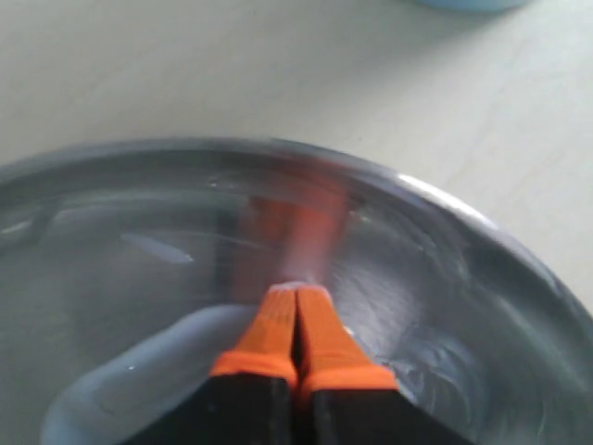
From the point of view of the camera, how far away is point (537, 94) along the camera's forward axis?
5.43 inches

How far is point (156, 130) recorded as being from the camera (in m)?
0.130

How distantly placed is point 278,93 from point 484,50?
6.2 centimetres

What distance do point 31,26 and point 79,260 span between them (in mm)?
66

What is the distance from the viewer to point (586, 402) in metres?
0.137

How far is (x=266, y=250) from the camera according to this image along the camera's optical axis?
0.425 ft

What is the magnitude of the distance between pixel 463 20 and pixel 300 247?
8.2 centimetres

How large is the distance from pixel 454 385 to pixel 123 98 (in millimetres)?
127

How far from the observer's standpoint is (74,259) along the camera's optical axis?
0.407 feet

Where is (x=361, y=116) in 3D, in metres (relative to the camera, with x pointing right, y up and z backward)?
(0.020, 0.025, -0.134)

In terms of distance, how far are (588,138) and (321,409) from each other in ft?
0.400

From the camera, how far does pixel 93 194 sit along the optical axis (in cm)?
12.2

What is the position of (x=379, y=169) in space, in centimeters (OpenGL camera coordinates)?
(2.5, 0.9, -13.2)

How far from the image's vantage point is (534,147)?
0.454ft

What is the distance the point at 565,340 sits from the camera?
136 millimetres

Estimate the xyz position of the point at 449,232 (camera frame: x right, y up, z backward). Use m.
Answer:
(0.045, -0.009, -0.133)

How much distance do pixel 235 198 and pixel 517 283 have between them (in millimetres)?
86

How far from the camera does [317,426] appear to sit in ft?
0.209
